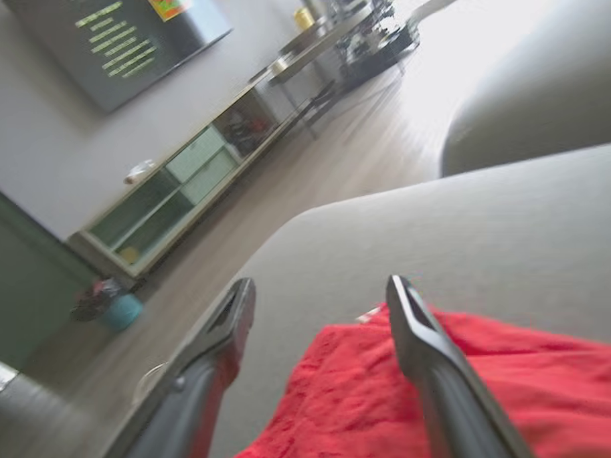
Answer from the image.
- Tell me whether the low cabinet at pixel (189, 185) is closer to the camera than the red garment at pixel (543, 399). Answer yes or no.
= no
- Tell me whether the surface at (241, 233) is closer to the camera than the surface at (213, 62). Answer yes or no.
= yes
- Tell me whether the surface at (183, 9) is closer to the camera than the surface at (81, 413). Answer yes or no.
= no
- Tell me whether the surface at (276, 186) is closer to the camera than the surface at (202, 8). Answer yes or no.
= yes
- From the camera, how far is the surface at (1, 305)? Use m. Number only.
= 2.06
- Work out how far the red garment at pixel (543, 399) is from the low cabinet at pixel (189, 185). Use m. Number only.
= 2.16
